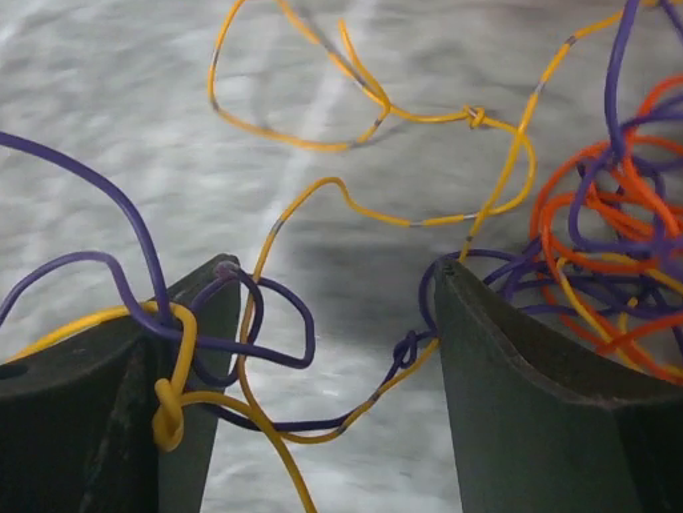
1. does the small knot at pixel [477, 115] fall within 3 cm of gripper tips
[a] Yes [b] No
b
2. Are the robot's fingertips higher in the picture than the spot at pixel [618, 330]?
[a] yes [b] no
a
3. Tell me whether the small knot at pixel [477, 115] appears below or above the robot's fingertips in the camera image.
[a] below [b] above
b
